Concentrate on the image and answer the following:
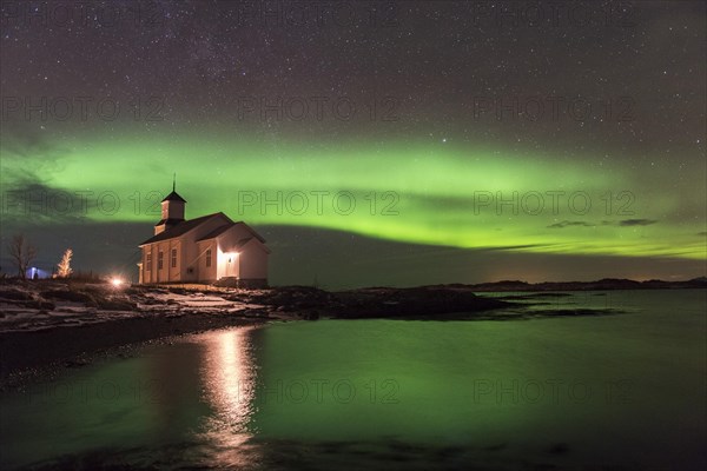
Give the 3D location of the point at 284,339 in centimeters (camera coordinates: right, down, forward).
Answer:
(-332, 503, 2433)

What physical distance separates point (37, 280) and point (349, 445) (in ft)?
121

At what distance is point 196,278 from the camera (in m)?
55.2

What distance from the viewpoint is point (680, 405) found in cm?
1529

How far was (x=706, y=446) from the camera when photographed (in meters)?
10.7

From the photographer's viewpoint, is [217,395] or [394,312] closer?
[217,395]

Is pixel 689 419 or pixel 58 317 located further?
pixel 58 317

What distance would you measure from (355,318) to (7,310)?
2516cm

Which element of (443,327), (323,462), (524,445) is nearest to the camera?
(323,462)

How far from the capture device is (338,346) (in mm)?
24047

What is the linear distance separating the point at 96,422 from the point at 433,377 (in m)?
11.3

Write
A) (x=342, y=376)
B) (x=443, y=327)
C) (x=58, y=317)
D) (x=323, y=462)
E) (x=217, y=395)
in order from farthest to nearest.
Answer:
(x=443, y=327), (x=58, y=317), (x=342, y=376), (x=217, y=395), (x=323, y=462)

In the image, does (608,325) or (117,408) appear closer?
(117,408)

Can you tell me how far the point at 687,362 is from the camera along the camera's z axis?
2598cm

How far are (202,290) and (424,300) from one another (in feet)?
81.5

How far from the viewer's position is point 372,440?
9.70 m

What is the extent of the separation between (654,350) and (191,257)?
44.2 metres

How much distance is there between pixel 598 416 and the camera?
12836 mm

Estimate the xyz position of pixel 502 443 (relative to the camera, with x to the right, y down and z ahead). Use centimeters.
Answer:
(296, 413, 1002)

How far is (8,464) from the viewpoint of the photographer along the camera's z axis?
293 inches

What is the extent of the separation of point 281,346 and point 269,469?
1462cm

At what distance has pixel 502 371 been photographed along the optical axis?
20.8m

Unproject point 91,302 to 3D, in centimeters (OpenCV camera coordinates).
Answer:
(-1376, 349, 2647)
